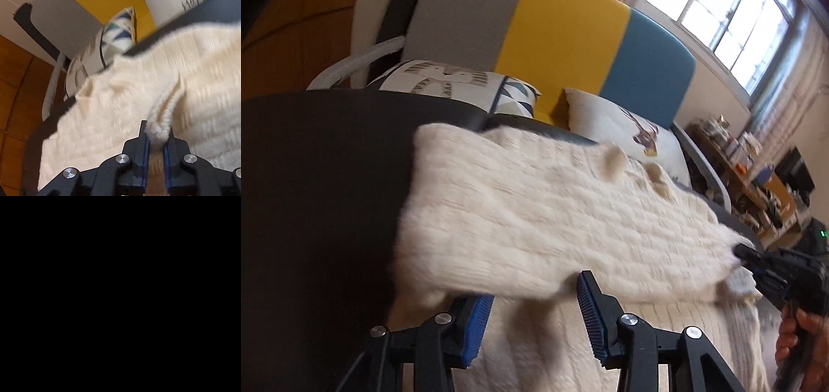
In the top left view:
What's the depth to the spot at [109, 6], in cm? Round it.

75

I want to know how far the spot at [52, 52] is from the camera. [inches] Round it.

46

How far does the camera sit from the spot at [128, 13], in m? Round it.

0.72

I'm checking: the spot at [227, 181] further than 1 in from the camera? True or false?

True.

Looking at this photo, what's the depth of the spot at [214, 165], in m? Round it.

0.10

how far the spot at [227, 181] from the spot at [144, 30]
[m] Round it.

0.70

